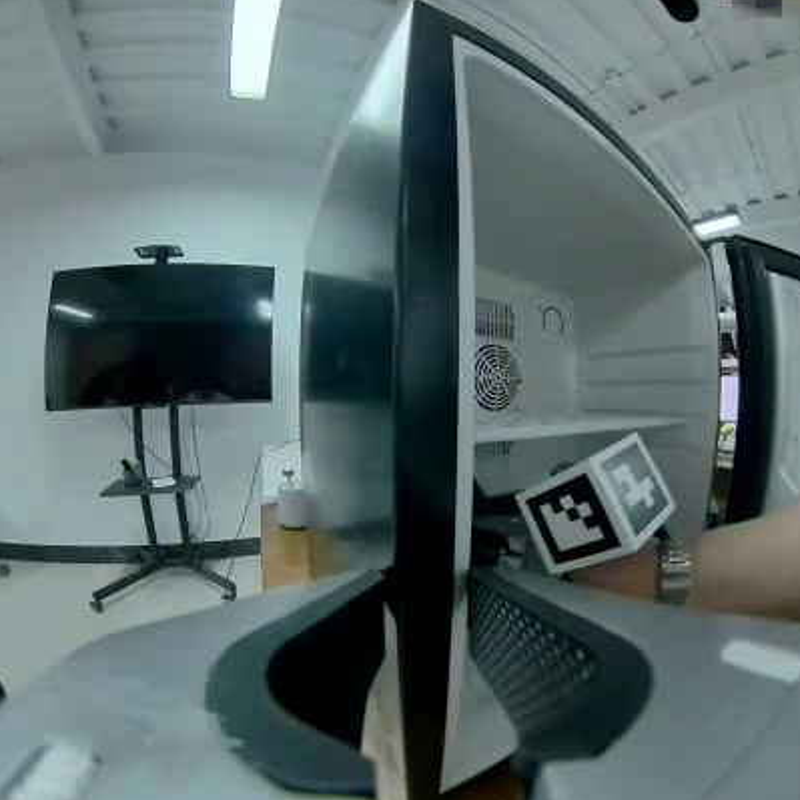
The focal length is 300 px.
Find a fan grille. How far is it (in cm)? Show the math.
Pixel: (496, 363)
Endpoints: (498, 345), (498, 410)
Apparent size = 410 - 345 = 65 px
Actual size ≈ 7.9 cm
Distance from the camera = focal length × actual size / apparent size = 300 × 7.9 / 65 = 36.5 cm
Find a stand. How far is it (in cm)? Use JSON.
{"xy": [175, 486], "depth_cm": 122.5}
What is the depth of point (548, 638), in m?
0.066
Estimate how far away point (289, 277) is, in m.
1.825
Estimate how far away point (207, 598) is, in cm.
126.0
